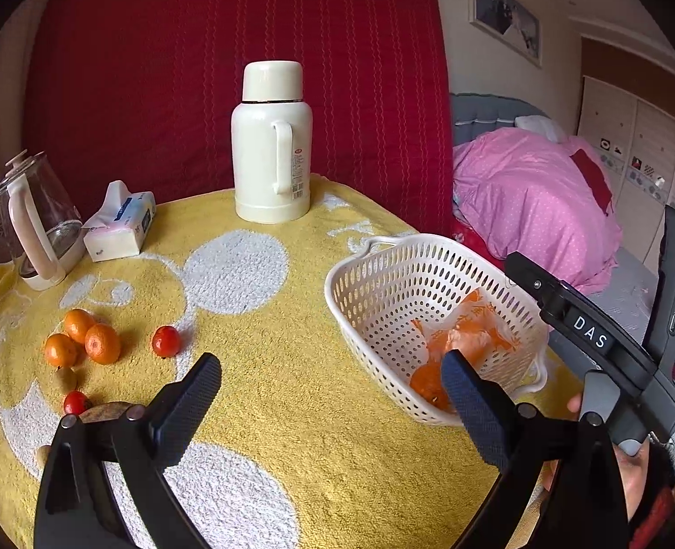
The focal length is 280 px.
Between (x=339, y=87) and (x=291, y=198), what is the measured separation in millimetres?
694

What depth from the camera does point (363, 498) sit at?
0.140 m

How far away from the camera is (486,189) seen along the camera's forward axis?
1.089 m

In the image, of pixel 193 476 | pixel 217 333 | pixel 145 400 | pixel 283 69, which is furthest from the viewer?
pixel 283 69

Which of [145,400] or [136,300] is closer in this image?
[145,400]

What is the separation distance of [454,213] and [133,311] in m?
1.358

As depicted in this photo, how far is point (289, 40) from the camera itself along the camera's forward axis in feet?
2.228

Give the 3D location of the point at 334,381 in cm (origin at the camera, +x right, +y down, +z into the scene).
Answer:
(-0.2, 8.9, 21.6)

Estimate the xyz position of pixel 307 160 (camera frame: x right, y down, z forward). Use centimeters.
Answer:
(-4.5, -17.6, 39.7)

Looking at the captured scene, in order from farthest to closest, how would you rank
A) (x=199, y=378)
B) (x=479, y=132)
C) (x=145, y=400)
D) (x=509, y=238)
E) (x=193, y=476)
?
(x=479, y=132), (x=509, y=238), (x=145, y=400), (x=193, y=476), (x=199, y=378)

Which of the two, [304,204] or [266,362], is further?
[304,204]

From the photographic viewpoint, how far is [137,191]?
0.691 m

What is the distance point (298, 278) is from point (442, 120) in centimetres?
110.0

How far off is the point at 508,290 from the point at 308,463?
22.9cm

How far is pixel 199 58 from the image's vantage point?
0.594 m

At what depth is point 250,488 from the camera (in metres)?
0.139

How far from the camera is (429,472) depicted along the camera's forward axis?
155mm

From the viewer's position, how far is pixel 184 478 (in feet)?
0.436

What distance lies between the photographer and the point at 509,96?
145.1 centimetres

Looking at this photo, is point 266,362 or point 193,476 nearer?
point 193,476

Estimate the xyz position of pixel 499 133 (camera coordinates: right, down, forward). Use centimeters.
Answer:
(93.9, -81.2, 122.7)

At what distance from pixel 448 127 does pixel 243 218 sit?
1063 millimetres

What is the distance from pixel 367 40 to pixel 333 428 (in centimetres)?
117.6
